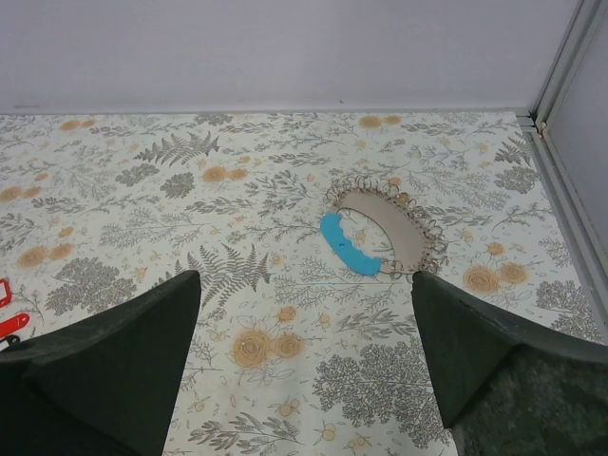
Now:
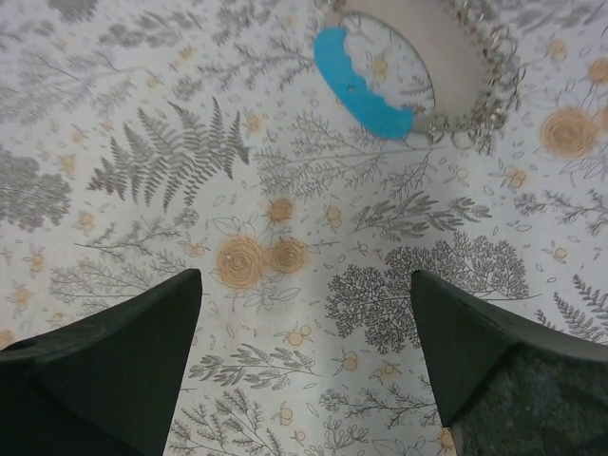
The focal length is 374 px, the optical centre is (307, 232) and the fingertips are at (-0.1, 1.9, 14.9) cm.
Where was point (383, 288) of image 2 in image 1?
[358, 373]
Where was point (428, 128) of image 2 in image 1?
[390, 269]
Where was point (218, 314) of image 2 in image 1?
[226, 386]
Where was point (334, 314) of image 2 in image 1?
[319, 392]
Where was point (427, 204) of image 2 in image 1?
[391, 317]
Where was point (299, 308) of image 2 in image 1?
[292, 385]
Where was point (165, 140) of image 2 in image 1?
[214, 264]
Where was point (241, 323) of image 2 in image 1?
[243, 394]
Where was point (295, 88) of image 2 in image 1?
[306, 243]
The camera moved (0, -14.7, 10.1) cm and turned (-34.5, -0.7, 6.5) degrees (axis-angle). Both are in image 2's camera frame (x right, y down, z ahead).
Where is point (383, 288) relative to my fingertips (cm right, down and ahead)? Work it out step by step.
In image 1: (358, 373)
Lens distortion: small
Without the rotation = (358, 373) rotated by (34.5, 0.7, -6.5) degrees = (363, 134)
Shift in y = 134 - 288 = -154 px
Pixels from centre = 134 - 232 = -98 px
Depth = (focal length * move down - pixels from centre * move ahead) / shift = (374 * (-14.7) - (-98) * 10.1) / (-154) = (-5497.8 - (-989.8)) / (-154) = -4508 / (-154) = 29.3 cm
Right of the camera = (x - centre x) * depth / focal length = (383 - 307) * 29.3 / 374 = 6.0 cm
Down from the camera = (y - centre y) * depth / focal length = (288 - 232) * 29.3 / 374 = 4.4 cm
Offset = (right, down, depth) - fingertips = (6.0, 4.4, 29.3) - (-0.1, 1.9, 14.9) = (6.1, 2.5, 14.4) cm
Between the fingers? no
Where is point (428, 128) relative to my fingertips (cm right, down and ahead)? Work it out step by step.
In image 1: (390, 269)
Lens distortion: small
Without the rotation = (390, 269) rotated by (34.5, 0.7, -6.5) degrees = (397, 14)
Shift in y = 14 - 128 = -114 px
Pixels from centre = 14 - 232 = -218 px
Depth = (focal length * move down - pixels from centre * move ahead) / shift = (374 * (-14.7) - (-218) * 10.1) / (-114) = (-5497.8 - (-2201.8)) / (-114) = -3296 / (-114) = 28.9 cm
Right of the camera = (x - centre x) * depth / focal length = (428 - 307) * 28.9 / 374 = 9.3 cm
Down from the camera = (y - centre y) * depth / focal length = (128 - 232) * 28.9 / 374 = -8.0 cm
Offset = (right, down, depth) - fingertips = (9.3, -8.0, 28.9) - (-0.1, 1.9, 14.9) = (9.4, -9.9, 14.0) cm
Between the fingers? no
